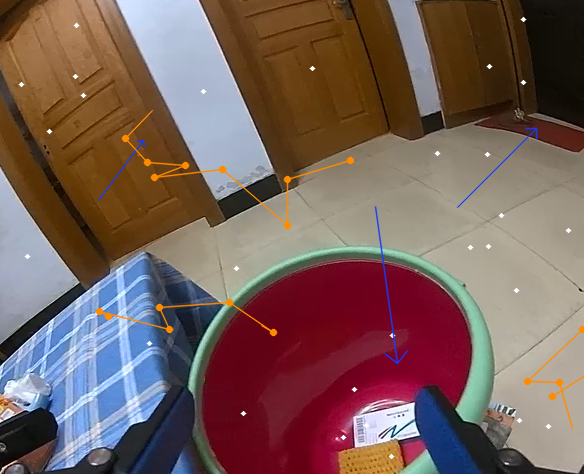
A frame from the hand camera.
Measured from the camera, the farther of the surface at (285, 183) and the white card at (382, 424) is the surface at (285, 183).
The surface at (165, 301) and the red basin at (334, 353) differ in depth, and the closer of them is the red basin at (334, 353).
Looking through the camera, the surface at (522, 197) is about 1141 mm away.
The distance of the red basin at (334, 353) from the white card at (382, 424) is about 121 mm.
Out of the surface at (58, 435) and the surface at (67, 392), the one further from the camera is the surface at (67, 392).
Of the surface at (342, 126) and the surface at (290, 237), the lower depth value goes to the surface at (290, 237).
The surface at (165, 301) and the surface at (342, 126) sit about 1901 mm from each other.
